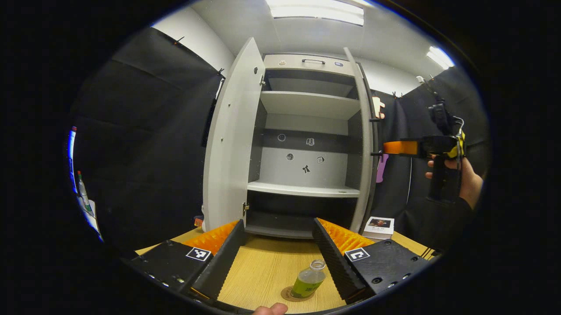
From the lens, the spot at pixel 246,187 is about 47.1 cm away.
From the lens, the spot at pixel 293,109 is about 68.3 cm away.
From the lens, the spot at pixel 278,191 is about 47.0 cm away.
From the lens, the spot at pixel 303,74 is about 55.5 cm away.
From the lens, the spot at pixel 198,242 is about 8.1 cm away.
